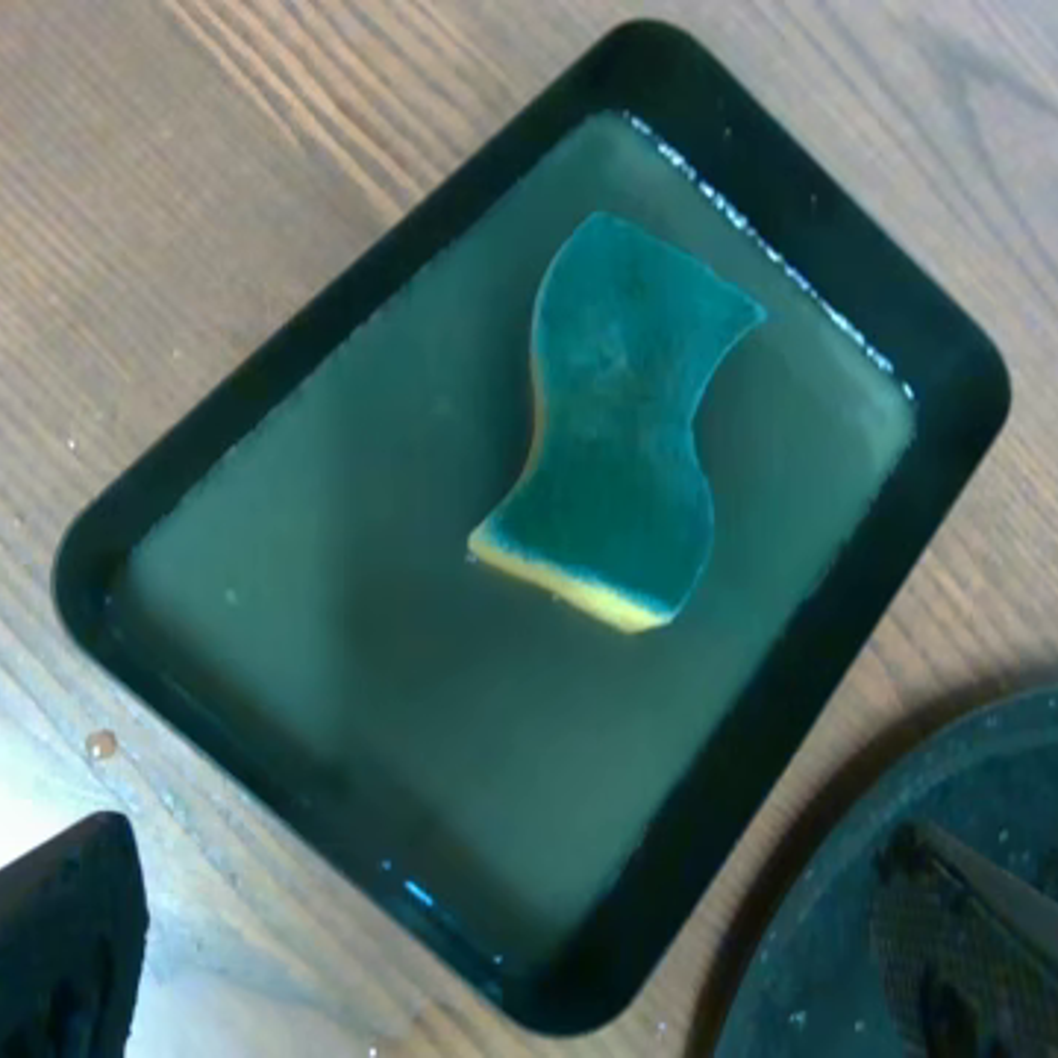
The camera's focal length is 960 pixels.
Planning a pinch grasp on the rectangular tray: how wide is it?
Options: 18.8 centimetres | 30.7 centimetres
18.8 centimetres
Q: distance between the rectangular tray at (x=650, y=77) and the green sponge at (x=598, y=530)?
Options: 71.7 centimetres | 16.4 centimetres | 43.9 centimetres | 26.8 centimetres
16.4 centimetres
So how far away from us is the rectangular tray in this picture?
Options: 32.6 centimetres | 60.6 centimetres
32.6 centimetres
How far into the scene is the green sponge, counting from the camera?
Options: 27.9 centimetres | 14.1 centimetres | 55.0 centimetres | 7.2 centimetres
27.9 centimetres
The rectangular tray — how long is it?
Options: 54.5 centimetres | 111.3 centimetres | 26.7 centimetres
26.7 centimetres
